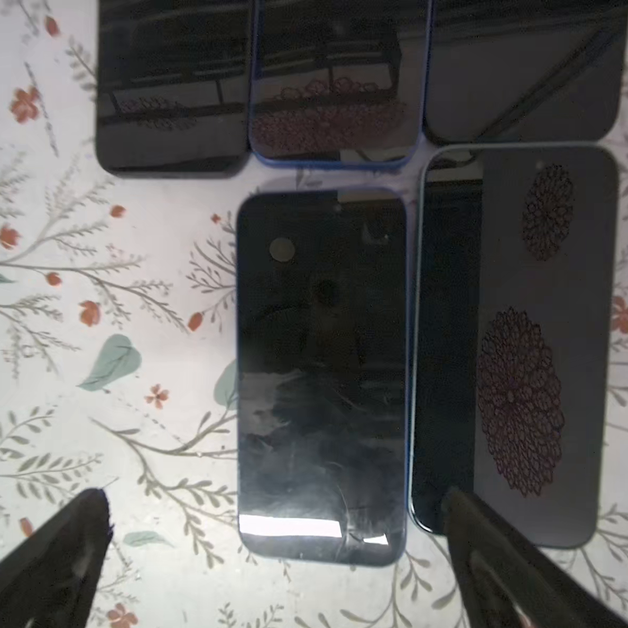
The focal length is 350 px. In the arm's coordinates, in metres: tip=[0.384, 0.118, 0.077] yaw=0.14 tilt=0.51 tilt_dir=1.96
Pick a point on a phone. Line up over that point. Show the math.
Phone: pixel (322, 269)
Going straight down, the gripper lands at: (297, 440)
Gap right in the image ≈ 0.011 m
Gap up in the image ≈ 0.068 m
Image right, in the arm's axes = (cos(yaw), sin(yaw)) = (cos(0.14), sin(0.14)) = (0.990, 0.140)
Image up, in the arm's axes = (-sin(yaw), cos(yaw)) = (-0.140, 0.990)
Move = gap right · image right + gap up · image up = 0.011 · (0.990, 0.140) + 0.068 · (-0.140, 0.990) = (0.001, 0.069) m
Target = tip + move = (0.384, 0.118) + (0.001, 0.069) = (0.385, 0.187) m
Length of the move = √(0.001² + 0.069²) = 0.069 m
Already lined up (within 0.02 m)? 0.069 ≥ 0.02, so no
